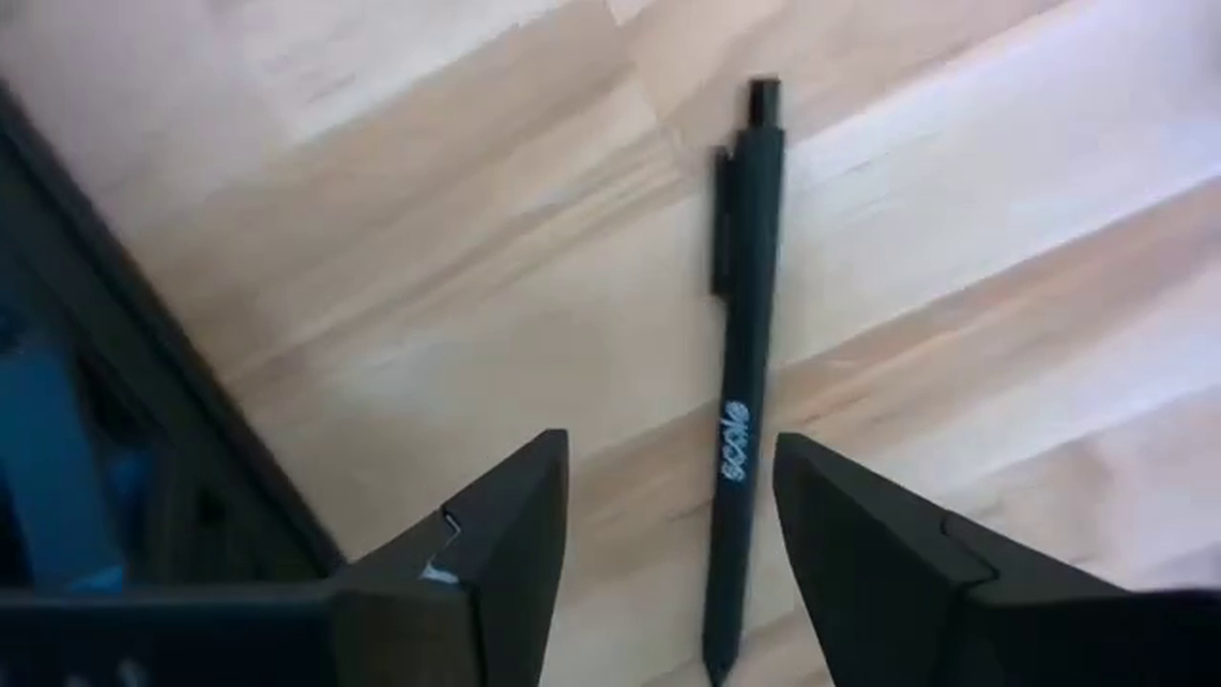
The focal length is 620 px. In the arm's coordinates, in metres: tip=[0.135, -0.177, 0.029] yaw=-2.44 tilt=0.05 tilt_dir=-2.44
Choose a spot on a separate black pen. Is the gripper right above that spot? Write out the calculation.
Separate black pen: pixel (743, 384)
Where the gripper would land: (651, 381)
Error right in the image: about 0.019 m
Error up in the image: about 0.002 m
Image right, in the arm's axes = (cos(yaw), sin(yaw)) = (cos(-2.44), sin(-2.44)) = (-0.764, -0.645)
Image up, in the arm's axes = (-sin(yaw), cos(yaw)) = (0.645, -0.764)
Move = error right * image right + error up * image up = 0.019 * (-0.764, -0.645) + 0.002 * (0.645, -0.764) = (-0.013, -0.014) m
Goal = tip + move = (0.135, -0.177) + (-0.013, -0.014) = (0.122, -0.191) m
Distance to move = sqrt((-0.013)^2 + (-0.014)^2) = 0.019 m
Lined up (within 0.02 m)? 0.019 < 0.02, so yes
